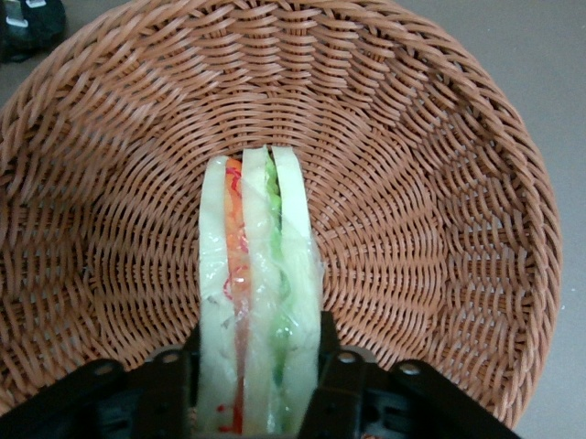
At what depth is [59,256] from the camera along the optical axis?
19.2cm

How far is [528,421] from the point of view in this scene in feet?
0.812

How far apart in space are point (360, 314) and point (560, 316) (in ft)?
0.489

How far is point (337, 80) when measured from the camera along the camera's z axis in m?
0.196

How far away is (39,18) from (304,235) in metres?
0.176

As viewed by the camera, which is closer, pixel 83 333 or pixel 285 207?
pixel 285 207

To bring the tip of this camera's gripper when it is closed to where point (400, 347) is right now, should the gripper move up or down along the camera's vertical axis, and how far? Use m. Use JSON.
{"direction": "down", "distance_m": 0.025}

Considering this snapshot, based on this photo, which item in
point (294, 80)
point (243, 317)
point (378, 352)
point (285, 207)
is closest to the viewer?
point (243, 317)

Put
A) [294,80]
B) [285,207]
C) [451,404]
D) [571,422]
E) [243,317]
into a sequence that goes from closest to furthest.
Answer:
[451,404], [243,317], [285,207], [294,80], [571,422]

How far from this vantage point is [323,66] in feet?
0.625

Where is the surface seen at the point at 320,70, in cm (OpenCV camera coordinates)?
(1.3, -8.4, 19.4)

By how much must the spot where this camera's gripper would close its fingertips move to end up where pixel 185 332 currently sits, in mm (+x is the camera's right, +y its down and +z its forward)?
(-53, 12, 47)

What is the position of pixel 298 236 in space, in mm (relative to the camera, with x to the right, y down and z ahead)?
(1, 5, 157)

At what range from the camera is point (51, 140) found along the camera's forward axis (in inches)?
6.49

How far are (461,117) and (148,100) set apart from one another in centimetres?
16.2

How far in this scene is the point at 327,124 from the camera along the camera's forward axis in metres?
0.205

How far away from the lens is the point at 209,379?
0.424ft

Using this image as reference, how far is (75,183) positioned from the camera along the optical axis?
187mm

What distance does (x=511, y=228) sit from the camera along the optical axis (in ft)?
0.612

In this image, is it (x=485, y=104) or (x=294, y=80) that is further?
(x=294, y=80)

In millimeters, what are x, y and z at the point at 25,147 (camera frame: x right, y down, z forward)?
(-122, -35, 160)

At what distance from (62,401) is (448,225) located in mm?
202

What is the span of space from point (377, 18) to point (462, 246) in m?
0.134

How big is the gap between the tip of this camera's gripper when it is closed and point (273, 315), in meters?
0.029

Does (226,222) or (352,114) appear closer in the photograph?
(226,222)

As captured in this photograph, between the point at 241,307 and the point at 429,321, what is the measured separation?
138 millimetres

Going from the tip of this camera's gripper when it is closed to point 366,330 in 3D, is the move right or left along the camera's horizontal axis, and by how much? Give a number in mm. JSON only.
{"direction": "right", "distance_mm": 56}
